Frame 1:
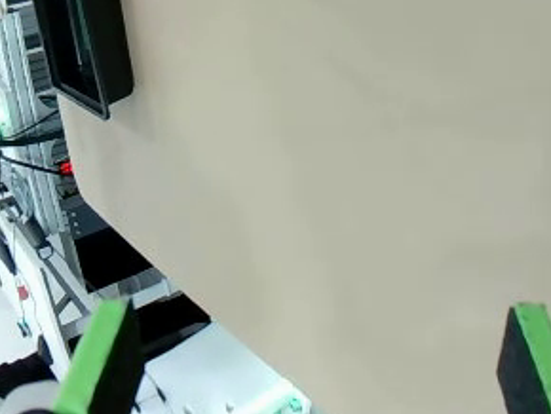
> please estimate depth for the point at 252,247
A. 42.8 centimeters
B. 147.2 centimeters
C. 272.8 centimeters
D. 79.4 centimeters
A
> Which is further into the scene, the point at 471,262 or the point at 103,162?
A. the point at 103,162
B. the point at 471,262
A
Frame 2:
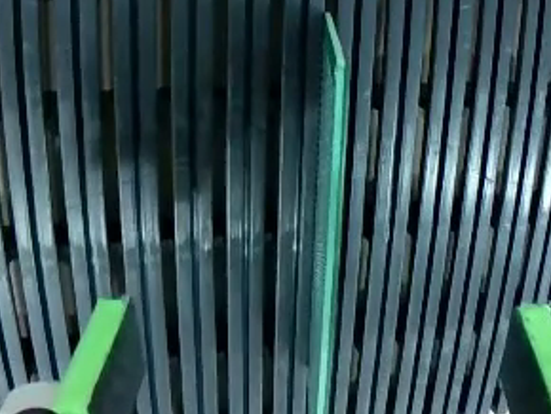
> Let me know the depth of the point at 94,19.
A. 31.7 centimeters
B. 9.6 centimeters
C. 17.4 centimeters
C
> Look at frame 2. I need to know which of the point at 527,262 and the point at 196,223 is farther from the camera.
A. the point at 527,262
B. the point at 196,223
A
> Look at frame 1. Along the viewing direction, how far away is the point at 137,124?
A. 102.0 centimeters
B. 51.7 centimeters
B
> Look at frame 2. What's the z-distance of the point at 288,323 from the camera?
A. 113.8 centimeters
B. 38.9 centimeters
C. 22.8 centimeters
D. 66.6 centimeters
C
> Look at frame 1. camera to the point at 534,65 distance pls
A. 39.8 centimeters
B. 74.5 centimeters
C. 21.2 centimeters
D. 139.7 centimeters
C
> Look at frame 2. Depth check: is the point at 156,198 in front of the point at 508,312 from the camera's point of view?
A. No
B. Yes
B
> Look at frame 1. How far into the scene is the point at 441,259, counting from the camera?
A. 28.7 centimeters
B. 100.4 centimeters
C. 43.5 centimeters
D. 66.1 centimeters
A
